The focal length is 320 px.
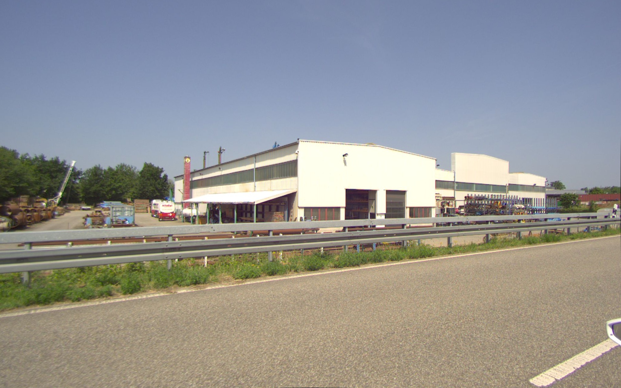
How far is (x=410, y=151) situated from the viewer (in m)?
37.8

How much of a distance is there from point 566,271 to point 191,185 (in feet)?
199

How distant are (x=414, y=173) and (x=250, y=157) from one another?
19.6 meters

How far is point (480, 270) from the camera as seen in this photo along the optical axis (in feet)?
20.4

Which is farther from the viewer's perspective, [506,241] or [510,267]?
[506,241]

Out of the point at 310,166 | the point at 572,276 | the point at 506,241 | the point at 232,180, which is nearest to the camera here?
the point at 572,276

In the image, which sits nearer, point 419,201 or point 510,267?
point 510,267

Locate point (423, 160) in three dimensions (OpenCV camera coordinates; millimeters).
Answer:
(13660, -4294, 39262)

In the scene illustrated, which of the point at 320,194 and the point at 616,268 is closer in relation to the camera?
the point at 616,268

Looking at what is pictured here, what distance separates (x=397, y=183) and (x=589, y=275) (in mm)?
31047

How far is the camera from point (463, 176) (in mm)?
60490

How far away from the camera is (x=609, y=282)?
558 centimetres

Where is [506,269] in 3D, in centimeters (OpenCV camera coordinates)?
(385, 141, 633)

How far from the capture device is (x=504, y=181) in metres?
69.7

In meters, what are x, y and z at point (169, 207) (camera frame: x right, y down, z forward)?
(-23.79, 1.75, 52.75)

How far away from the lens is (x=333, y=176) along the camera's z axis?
31239 mm

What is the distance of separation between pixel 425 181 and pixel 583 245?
3062 cm

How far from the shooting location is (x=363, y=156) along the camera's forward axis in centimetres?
3349

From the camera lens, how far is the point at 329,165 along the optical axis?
3098cm

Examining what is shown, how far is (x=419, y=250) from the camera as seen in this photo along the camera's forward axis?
7.95m

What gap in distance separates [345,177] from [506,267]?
2589cm

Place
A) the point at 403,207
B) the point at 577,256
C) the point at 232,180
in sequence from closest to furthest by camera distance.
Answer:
the point at 577,256
the point at 403,207
the point at 232,180

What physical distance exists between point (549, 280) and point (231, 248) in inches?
227
